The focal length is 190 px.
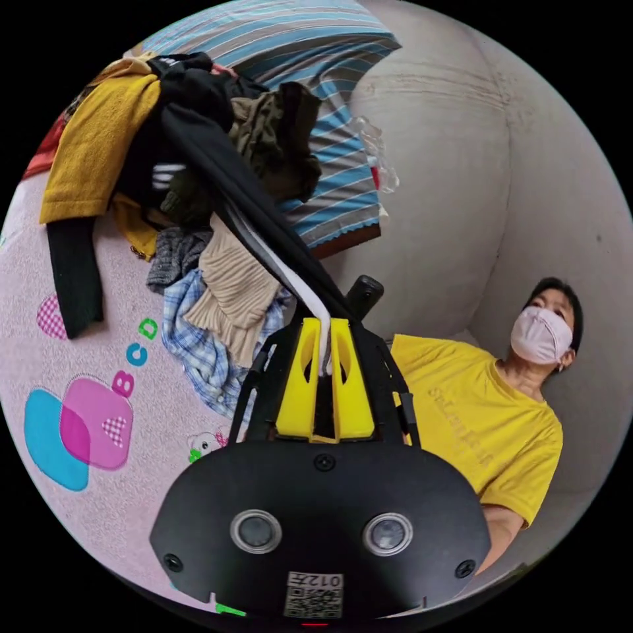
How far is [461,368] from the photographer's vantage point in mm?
448

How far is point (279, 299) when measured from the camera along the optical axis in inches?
19.79

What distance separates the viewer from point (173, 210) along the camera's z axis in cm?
25.4

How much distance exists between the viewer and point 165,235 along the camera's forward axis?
0.30 metres

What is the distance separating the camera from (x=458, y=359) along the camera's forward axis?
0.47 m
